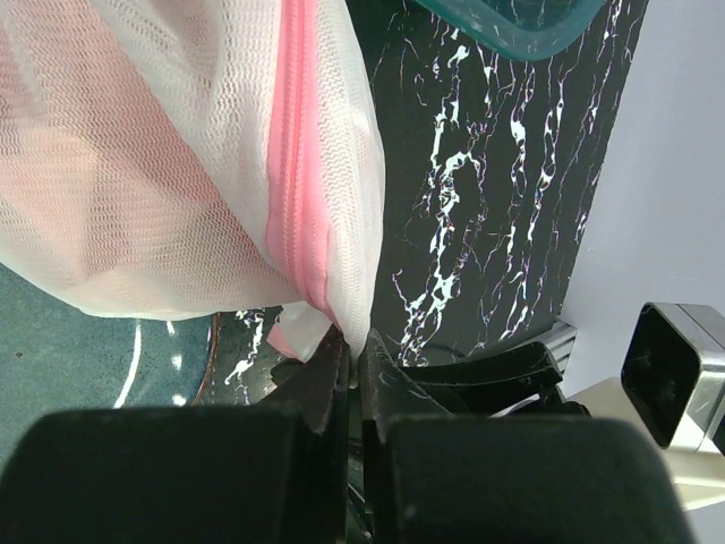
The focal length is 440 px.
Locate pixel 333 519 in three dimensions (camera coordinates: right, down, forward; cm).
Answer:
(-0.5, 3.8, 6.9)

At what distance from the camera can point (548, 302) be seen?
1.809ft

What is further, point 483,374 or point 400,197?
point 400,197

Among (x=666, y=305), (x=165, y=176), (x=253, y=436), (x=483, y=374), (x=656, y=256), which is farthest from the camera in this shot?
(x=656, y=256)

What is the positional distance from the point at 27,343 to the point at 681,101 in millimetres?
605

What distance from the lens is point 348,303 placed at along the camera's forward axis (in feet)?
0.39

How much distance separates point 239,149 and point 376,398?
67 mm

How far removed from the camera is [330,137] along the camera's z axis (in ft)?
0.35

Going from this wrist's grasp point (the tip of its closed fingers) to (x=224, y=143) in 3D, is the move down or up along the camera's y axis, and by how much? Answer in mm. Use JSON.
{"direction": "up", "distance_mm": 52}

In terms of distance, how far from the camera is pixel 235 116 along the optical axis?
0.10 metres

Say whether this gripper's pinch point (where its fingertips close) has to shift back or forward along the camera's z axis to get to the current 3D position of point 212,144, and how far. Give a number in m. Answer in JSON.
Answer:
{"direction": "back", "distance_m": 0.041}

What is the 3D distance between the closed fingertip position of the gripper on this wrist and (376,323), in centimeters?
21.8

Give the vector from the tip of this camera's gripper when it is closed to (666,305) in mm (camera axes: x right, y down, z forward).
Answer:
(115, -8, 14)

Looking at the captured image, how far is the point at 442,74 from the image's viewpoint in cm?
31.1

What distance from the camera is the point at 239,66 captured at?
0.10 metres

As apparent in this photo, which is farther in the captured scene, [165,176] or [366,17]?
[366,17]

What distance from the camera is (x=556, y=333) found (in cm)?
61.7

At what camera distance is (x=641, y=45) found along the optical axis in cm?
46.9

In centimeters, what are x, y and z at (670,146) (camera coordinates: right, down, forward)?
(34.0, -14.4, 48.5)

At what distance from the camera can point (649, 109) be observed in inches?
19.36

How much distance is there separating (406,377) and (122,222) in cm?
10.0

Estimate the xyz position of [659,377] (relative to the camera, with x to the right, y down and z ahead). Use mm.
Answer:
(106, 37, 157)

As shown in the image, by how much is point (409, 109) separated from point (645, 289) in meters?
0.42

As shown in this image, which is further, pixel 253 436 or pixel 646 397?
pixel 646 397

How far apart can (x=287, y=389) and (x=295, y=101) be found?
2.55 inches

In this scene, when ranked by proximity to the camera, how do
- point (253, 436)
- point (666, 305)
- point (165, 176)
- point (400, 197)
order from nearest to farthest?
point (253, 436), point (165, 176), point (666, 305), point (400, 197)
